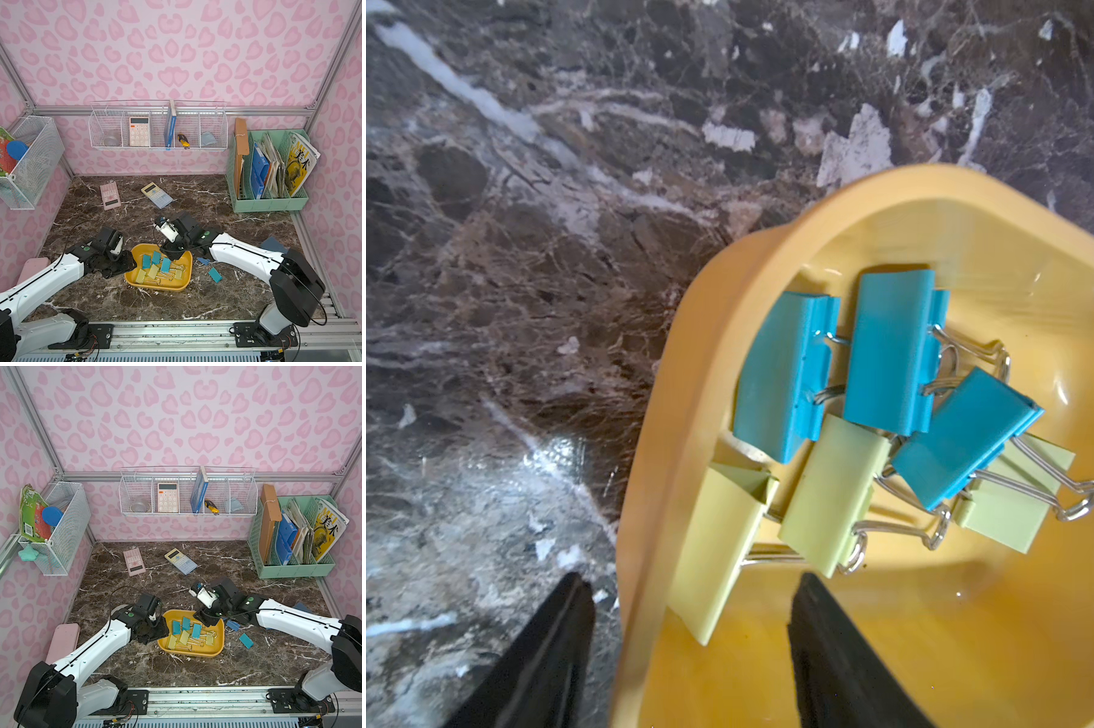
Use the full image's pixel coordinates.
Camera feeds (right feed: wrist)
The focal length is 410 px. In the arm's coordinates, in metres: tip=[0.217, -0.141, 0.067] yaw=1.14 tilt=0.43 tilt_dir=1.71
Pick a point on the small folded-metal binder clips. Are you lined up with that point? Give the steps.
Small folded-metal binder clips: pixel (886, 353)
Where the gripper would land: (637, 475)
Gap right in the picture: about 0.079 m
Gap up in the picture: about 0.042 m
Picture right, in the arm's axes = (cos(yaw), sin(yaw)) = (cos(1.14), sin(1.14)) = (0.418, 0.909)
Picture up, in the arm's axes = (-sin(yaw), cos(yaw)) = (-0.909, 0.418)
Move = gap right * picture right + gap up * picture up = 0.079 * (0.418, 0.909) + 0.042 * (-0.909, 0.418) = (-0.005, 0.089) m
New position = tip + move = (0.217, -0.141) + (-0.005, 0.089) = (0.212, -0.052) m
Length of the move = sqrt((-0.005)^2 + 0.089^2) = 0.089 m
Lined up (within 0.02 m)? 0.089 >= 0.02, so no
